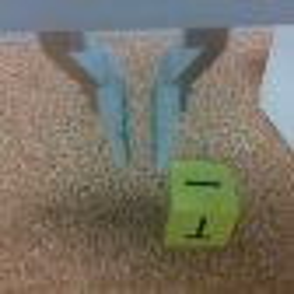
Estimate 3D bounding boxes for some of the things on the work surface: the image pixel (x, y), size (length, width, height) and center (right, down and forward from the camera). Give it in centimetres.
1. yellow-green cube: [201, 201], [3.6, 3.3, 3.6], [2.7, 3.3, 20.8] cm

